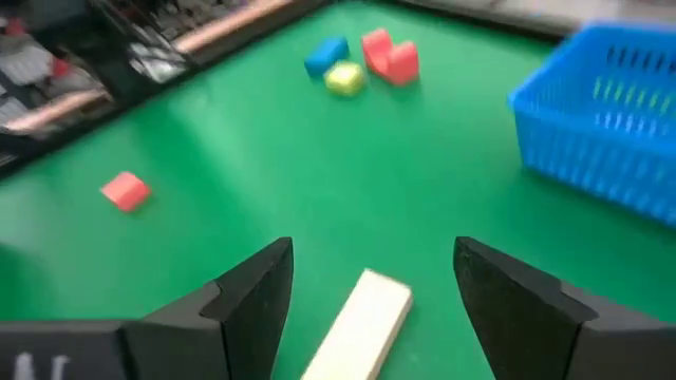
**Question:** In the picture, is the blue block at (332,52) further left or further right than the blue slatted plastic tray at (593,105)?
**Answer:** Left.

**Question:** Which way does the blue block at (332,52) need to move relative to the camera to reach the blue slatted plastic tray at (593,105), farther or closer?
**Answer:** Closer.

